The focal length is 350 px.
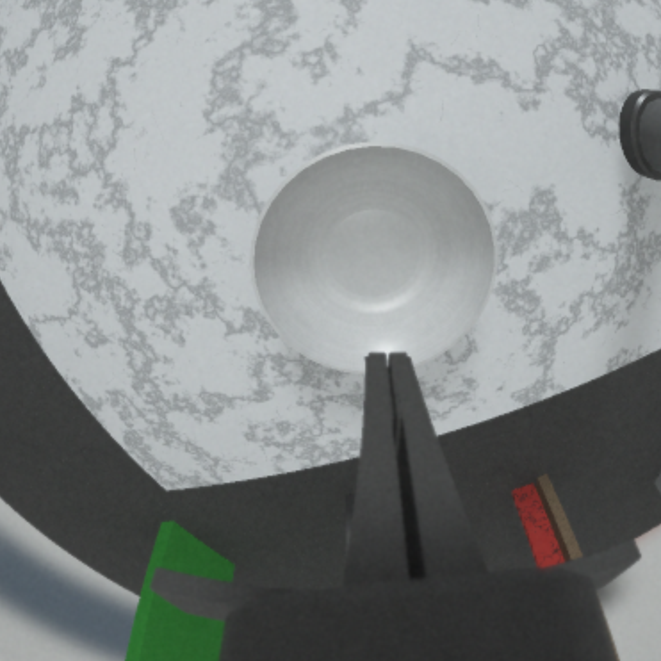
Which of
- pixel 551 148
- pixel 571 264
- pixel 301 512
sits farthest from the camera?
pixel 301 512

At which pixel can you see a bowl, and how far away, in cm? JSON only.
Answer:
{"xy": [373, 255], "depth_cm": 27.6}

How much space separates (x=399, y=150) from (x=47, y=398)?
197.2cm

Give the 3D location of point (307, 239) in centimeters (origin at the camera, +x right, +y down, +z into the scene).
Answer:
(-1.9, -7.1, 26.8)

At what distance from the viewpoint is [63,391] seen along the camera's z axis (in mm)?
1341

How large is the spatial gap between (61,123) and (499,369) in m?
0.499

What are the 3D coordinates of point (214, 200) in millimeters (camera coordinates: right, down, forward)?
(-94, -104, 259)

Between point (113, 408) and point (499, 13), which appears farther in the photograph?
point (113, 408)

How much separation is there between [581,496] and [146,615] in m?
2.802

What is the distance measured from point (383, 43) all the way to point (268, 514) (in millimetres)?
2011

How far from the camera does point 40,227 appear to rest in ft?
0.873

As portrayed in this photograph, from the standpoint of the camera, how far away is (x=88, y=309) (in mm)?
314

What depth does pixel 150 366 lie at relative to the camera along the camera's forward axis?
0.349 m

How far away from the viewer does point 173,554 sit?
5.718 feet

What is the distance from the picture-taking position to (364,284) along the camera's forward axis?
0.949ft

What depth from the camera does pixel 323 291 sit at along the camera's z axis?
0.292 m

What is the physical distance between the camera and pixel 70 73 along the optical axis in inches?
7.55
